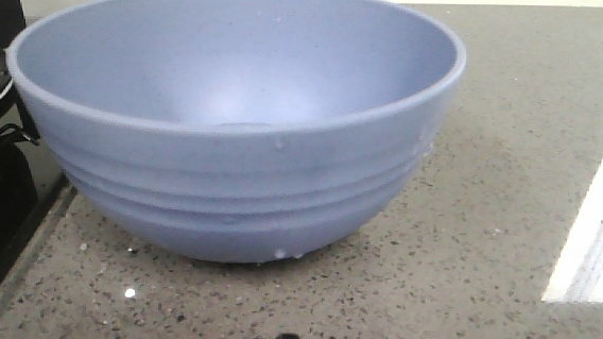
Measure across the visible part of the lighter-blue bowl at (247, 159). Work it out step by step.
Real size ≈ 11.5 cm
Edges: (38, 126), (438, 126)
Size in the image = 438 − 38 = 400 px
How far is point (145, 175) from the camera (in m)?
0.134
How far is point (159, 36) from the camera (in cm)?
24.1
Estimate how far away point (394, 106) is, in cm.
13.0
